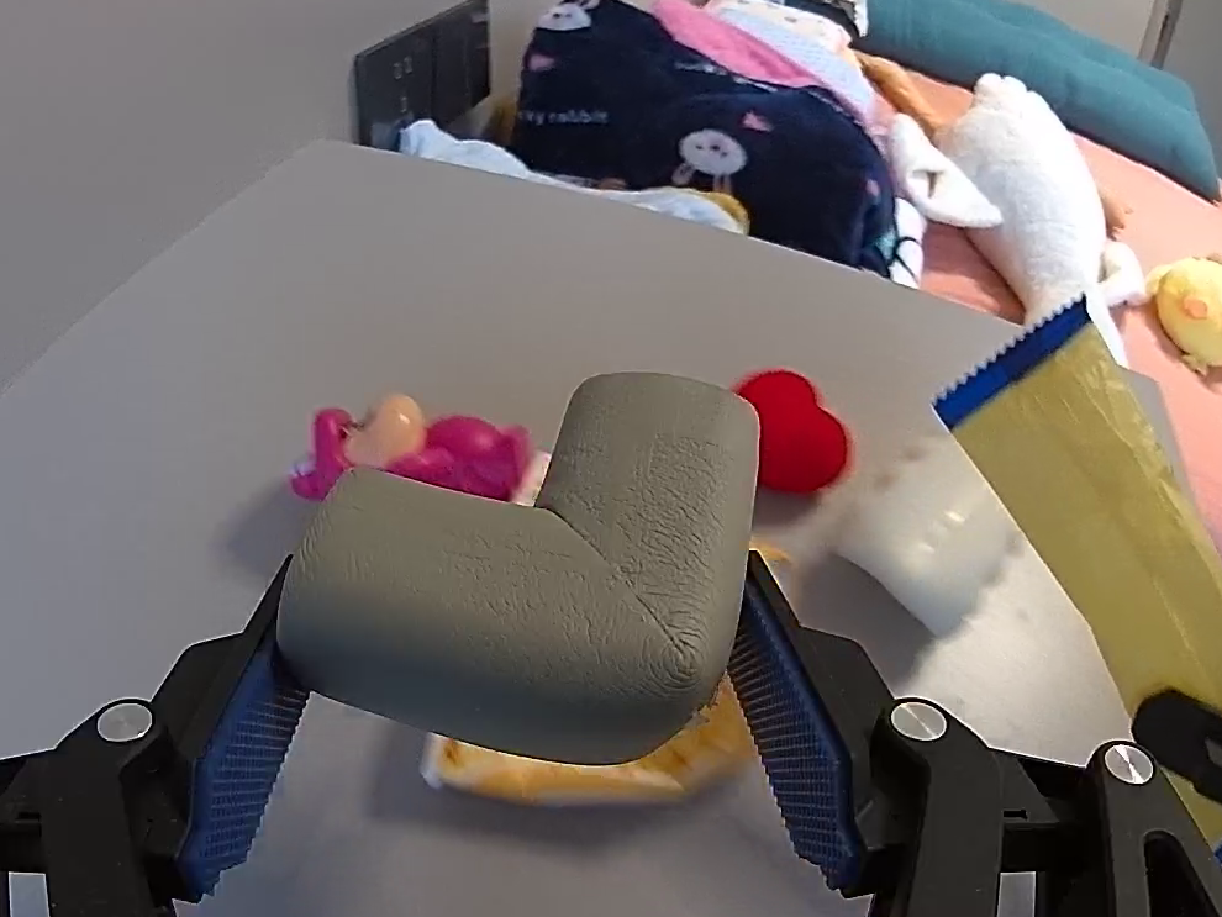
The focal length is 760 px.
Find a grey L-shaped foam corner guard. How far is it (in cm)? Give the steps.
Pixel: (522, 576)
Edges: (311, 521), (744, 590)
Size in pixels = √((744 − 311)² + (590 − 521)²) = 438 px
Actual size ≈ 5.8 cm
Depth = focal length × actual size / size in pixels = 760 × 5.8 / 438 = 10.1 cm
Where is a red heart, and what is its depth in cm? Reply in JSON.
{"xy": [793, 439], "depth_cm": 23.7}
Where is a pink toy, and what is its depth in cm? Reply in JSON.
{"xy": [411, 446], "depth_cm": 20.9}
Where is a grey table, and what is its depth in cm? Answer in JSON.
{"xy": [27, 502], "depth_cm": 22.4}
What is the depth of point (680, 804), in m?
0.170
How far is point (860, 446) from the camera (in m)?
0.264
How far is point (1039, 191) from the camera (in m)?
0.824
